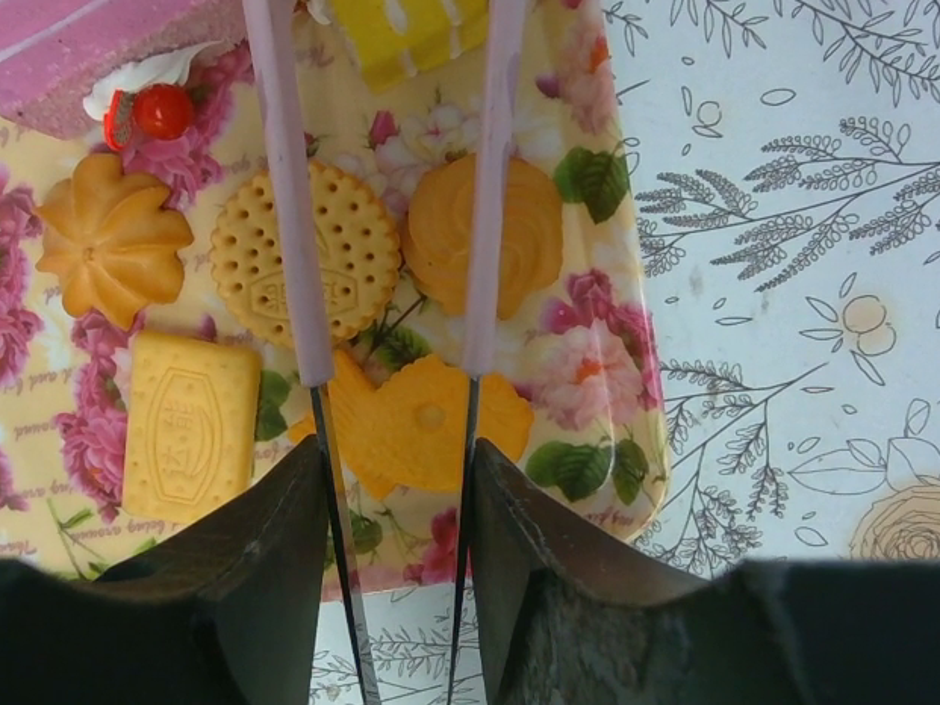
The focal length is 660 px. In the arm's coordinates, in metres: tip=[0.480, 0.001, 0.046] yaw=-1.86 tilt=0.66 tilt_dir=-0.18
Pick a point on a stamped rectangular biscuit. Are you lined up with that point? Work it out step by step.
Stamped rectangular biscuit: pixel (196, 378)
Spot straight below the gripper: (406, 423)
Gap right in the image ~ -0.057 m
Gap up in the image ~ 0.010 m
Image right, in the arm's axes = (cos(yaw), sin(yaw)) = (cos(-1.86), sin(-1.86)) = (-0.285, -0.958)
Image up, in the arm's axes = (-sin(yaw), cos(yaw)) = (0.958, -0.285)
Move = gap right * image right + gap up * image up = -0.057 * (-0.285, -0.958) + 0.010 * (0.958, -0.285) = (0.026, 0.052) m
New position = tip + move = (0.480, 0.001) + (0.026, 0.052) = (0.506, 0.053) m
Distance to move = sqrt(0.026**2 + 0.052**2) = 0.058 m
Lined up (within 0.02 m)? 0.058 >= 0.02, so no
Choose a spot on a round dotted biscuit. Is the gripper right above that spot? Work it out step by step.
Round dotted biscuit: pixel (356, 238)
Spot straight below the gripper: (406, 423)
Gap right in the image ~ -0.012 m
Gap up in the image ~ 0.047 m
Image right, in the arm's axes = (cos(yaw), sin(yaw)) = (cos(-1.86), sin(-1.86)) = (-0.285, -0.958)
Image up, in the arm's axes = (-sin(yaw), cos(yaw)) = (0.958, -0.285)
Move = gap right * image right + gap up * image up = -0.012 * (-0.285, -0.958) + 0.047 * (0.958, -0.285) = (0.048, -0.002) m
New position = tip + move = (0.480, 0.001) + (0.048, -0.002) = (0.528, -0.001) m
Distance to move = sqrt(0.048**2 + (-0.002)**2) = 0.048 m
Lined up (within 0.02 m)? 0.048 >= 0.02, so no
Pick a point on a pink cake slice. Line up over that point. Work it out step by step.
Pink cake slice: pixel (40, 46)
Spot straight below the gripper: (406, 423)
Gap right in the image ~ -0.078 m
Gap up in the image ~ 0.090 m
Image right, in the arm's axes = (cos(yaw), sin(yaw)) = (cos(-1.86), sin(-1.86)) = (-0.285, -0.958)
Image up, in the arm's axes = (-sin(yaw), cos(yaw)) = (0.958, -0.285)
Move = gap right * image right + gap up * image up = -0.078 * (-0.285, -0.958) + 0.090 * (0.958, -0.285) = (0.108, 0.049) m
New position = tip + move = (0.480, 0.001) + (0.108, 0.049) = (0.588, 0.050) m
Distance to move = sqrt(0.108**2 + 0.049**2) = 0.119 m
Lined up before the move (within 0.02 m)? 0.119 >= 0.02, so no
